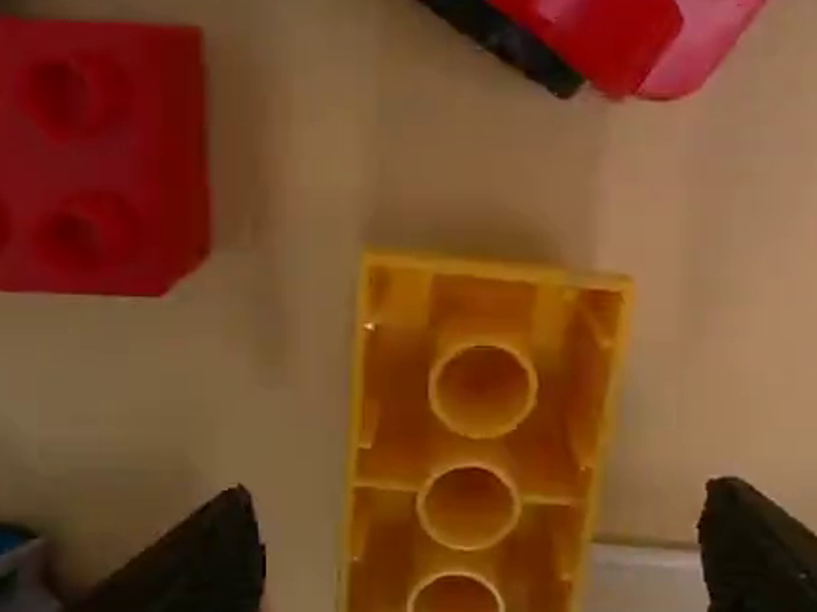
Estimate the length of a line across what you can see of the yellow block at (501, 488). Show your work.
Actual size ~ 3.2 cm
Edges: (351, 476), (595, 497)
Size in the image = sqrt((595 - 351)**2 + (497 - 476)**2) = 245 px
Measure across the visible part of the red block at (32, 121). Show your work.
Actual size ~ 3.3 cm
Edges: (26, 292), (37, 20)
Size in the image = sqrt((37 - 26)**2 + (292 - 20)**2) = 272 px
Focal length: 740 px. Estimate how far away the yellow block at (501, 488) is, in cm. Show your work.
Depth = focal length * actual size / size in the image = 740 * 3.2 / 245 = 9.7 cm
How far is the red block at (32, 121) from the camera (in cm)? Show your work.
Depth = focal length * actual size / size in the image = 740 * 3.3 / 272 = 9.0 cm
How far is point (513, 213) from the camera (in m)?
0.11
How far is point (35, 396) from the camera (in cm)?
11.7
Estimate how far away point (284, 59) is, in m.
0.10
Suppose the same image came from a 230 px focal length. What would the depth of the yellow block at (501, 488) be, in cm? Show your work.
Depth = focal length * actual size / size in the image = 230 * 3.2 / 245 = 3.0 cm
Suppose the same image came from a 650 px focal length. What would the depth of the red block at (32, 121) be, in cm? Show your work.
Depth = focal length * actual size / size in the image = 650 * 3.3 / 272 = 7.9 cm
